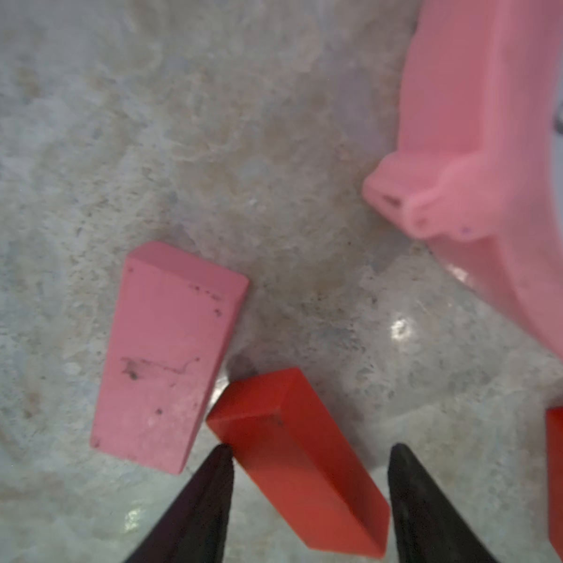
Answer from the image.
Reading the image from right to left, which do you come to first, the red block at (x=270, y=417) or the pink block at (x=182, y=296)?
Answer:
the red block
If something is placed just right of the red block at (x=270, y=417) in the picture, is it on the side of the red block at (x=270, y=417) that faces the pink block at (x=182, y=296)?
Answer:
no
If you swept your eyes down from the top edge of the picture, which of the red block at (x=270, y=417) or the pink block at (x=182, y=296) would you come to first?
Answer:
the pink block
